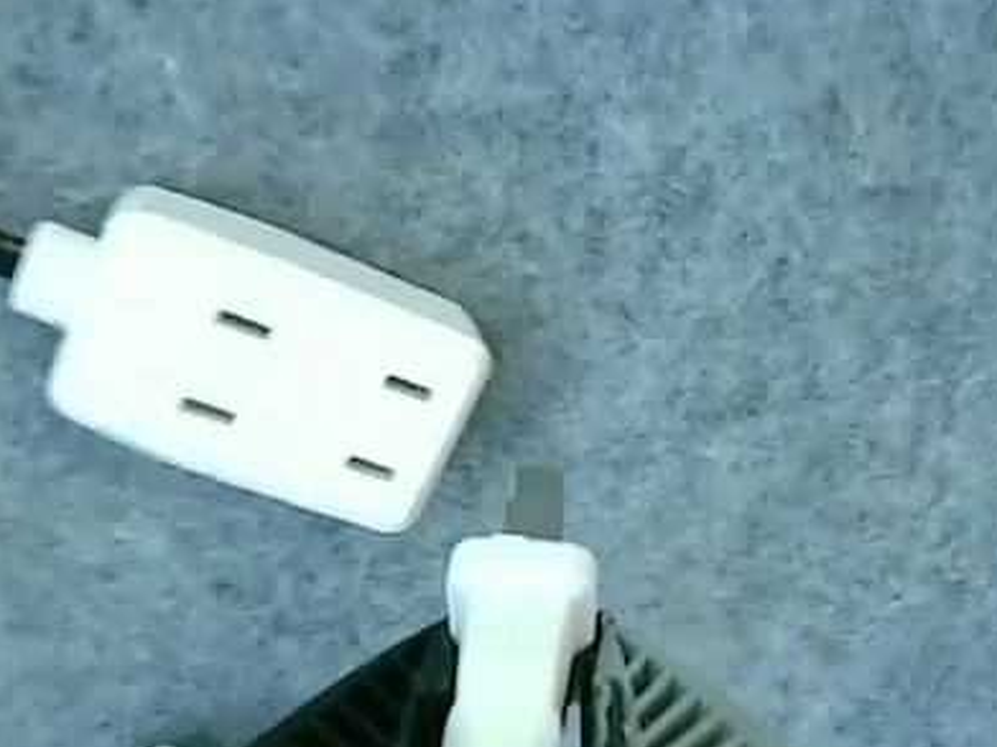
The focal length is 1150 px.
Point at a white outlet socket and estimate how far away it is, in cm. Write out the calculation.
Pixel: (269, 365)
Edge pixels: (18, 263), (454, 437)
Apparent size = sqrt((454 - 18)**2 + (437 - 263)**2) = 469 px
Actual size ~ 5.6 cm
Distance from the camera = focal length * actual size / apparent size = 1150 * 5.6 / 469 = 13.7 cm
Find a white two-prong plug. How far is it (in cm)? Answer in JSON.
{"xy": [498, 735], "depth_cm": 11.7}
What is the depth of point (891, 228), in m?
0.174
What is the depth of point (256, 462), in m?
0.147
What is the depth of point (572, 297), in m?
0.168
